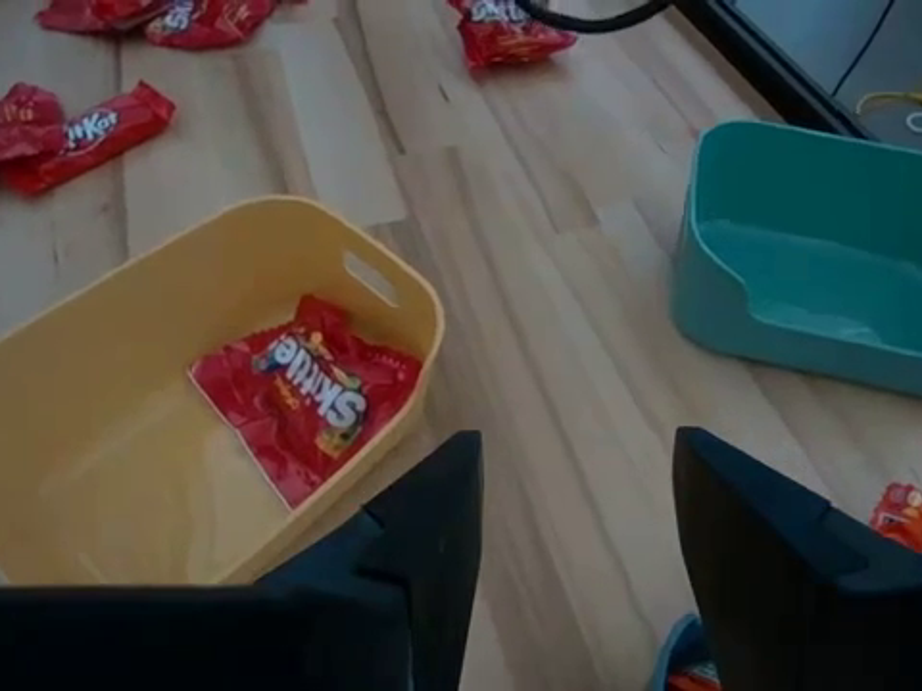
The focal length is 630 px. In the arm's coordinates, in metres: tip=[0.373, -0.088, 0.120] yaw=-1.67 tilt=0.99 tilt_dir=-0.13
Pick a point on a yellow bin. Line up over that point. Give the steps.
Yellow bin: pixel (77, 452)
Going straight down, the gripper lands at: (519, 626)
Offset right in the picture: about -0.167 m
Offset up in the picture: about 0.058 m
Picture right, in the arm's axes = (cos(yaw), sin(yaw)) = (cos(-1.67), sin(-1.67)) = (-0.099, -0.995)
Picture up, in the arm's axes = (-sin(yaw), cos(yaw)) = (0.995, -0.099)
Move = offset right * picture right + offset up * picture up = -0.167 * (-0.099, -0.995) + 0.058 * (0.995, -0.099) = (0.074, 0.160) m
Goal = tip + move = (0.373, -0.088) + (0.074, 0.160) = (0.447, 0.072) m
Length of the move = sqrt(0.074^2 + 0.160^2) = 0.176 m
Lined up before the move (within 0.02 m)? 0.176 >= 0.02, so no
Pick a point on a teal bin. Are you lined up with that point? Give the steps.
Teal bin: pixel (855, 260)
Going straight down, the gripper lands at: (519, 626)
Offset right in the picture: about 0.177 m
Offset up in the picture: about 0.178 m
Picture right, in the arm's axes = (cos(yaw), sin(yaw)) = (cos(-1.67), sin(-1.67)) = (-0.099, -0.995)
Picture up, in the arm's axes = (-sin(yaw), cos(yaw)) = (0.995, -0.099)
Move = offset right * picture right + offset up * picture up = 0.177 * (-0.099, -0.995) + 0.178 * (0.995, -0.099) = (0.160, -0.194) m
Goal = tip + move = (0.373, -0.088) + (0.160, -0.194) = (0.533, -0.282) m
Length of the move = sqrt(0.160^2 + (-0.194)^2) = 0.251 m
Lined up (within 0.02 m)? 0.251 >= 0.02, so no
